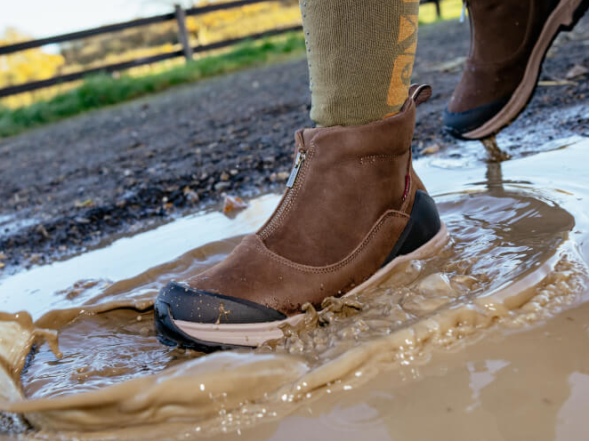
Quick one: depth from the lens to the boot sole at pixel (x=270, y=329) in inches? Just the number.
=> 36.1
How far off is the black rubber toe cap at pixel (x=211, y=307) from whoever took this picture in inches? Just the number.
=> 35.8
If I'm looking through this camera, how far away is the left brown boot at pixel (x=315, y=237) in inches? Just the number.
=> 37.7
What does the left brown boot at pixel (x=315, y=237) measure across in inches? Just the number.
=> 4.5
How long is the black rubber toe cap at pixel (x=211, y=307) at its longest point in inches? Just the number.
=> 4.6
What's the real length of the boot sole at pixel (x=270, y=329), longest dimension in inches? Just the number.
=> 10.6
